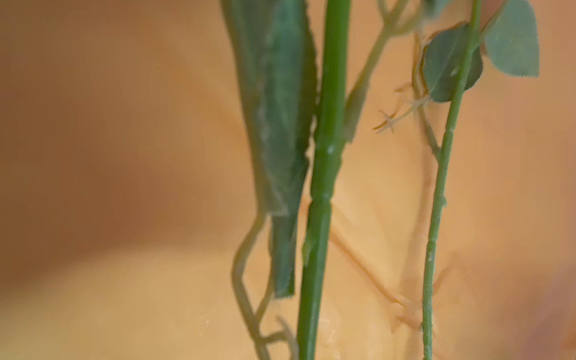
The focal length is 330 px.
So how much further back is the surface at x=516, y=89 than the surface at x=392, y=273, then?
5.1 centimeters

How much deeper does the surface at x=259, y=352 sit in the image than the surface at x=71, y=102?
3.6 centimeters

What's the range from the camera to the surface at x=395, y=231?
18.5 centimeters

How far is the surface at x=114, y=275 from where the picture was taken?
11.6 centimeters

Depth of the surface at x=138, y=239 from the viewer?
11.9 centimeters

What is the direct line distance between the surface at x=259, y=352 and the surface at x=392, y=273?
8.7 centimeters

